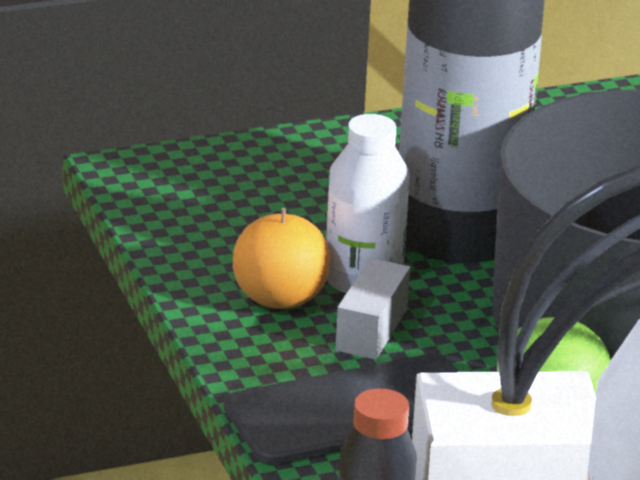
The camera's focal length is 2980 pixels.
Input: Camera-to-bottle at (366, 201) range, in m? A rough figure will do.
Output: 1.9
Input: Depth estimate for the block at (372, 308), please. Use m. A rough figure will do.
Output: 1.9
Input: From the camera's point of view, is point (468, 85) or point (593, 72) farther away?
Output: point (593, 72)
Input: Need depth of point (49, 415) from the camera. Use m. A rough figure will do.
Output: 3.2
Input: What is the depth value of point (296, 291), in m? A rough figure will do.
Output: 1.9
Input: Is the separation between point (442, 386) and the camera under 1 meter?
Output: no
